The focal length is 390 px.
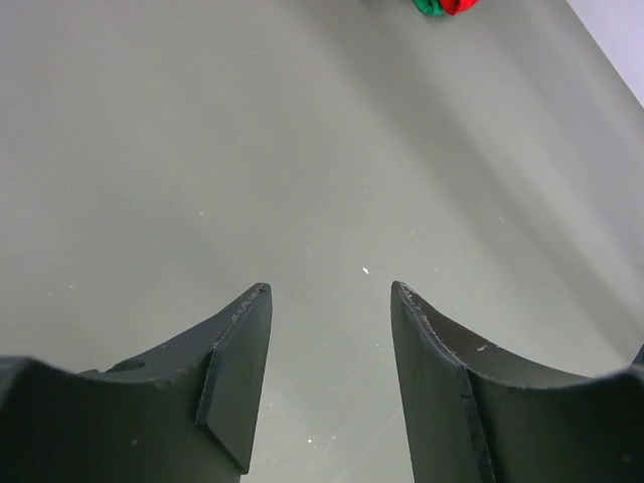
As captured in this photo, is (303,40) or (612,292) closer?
(303,40)

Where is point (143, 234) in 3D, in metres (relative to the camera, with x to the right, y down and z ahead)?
(-0.148, -0.006, 0.316)

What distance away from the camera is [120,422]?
5.1 centimetres

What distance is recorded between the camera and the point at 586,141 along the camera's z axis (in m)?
0.519

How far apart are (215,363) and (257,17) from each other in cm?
40.0

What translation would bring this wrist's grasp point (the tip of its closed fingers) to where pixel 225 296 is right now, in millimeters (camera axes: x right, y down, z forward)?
(-85, 26, 179)

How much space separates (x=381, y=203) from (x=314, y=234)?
80 mm

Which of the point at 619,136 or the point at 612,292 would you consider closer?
the point at 612,292

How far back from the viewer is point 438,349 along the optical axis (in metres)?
0.084

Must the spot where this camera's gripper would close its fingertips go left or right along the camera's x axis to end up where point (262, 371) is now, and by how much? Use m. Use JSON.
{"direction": "left", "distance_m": 0.022}

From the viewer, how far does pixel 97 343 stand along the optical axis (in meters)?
0.290

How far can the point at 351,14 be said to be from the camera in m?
0.430

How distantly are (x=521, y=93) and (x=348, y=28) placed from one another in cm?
24.0

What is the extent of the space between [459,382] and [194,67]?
37.2cm

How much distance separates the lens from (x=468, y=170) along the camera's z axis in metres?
0.442

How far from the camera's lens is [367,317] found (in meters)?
0.366

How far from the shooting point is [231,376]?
9.3 cm

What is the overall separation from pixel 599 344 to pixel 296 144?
16.40 inches

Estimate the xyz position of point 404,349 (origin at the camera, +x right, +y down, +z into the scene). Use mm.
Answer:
(23, 33, 120)

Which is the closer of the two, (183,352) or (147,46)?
(183,352)

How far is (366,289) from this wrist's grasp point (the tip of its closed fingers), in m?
0.227

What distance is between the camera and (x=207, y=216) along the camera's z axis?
0.335 m

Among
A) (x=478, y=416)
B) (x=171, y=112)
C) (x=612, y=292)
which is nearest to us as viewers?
(x=478, y=416)

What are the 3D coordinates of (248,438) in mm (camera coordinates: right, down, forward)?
(-22, 55, 110)

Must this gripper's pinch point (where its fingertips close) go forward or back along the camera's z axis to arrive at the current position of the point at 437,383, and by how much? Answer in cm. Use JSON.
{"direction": "back", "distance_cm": 6.7}

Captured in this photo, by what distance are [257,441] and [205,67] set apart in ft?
1.081

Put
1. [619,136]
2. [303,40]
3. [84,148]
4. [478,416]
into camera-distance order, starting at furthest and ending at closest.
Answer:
[619,136]
[303,40]
[84,148]
[478,416]
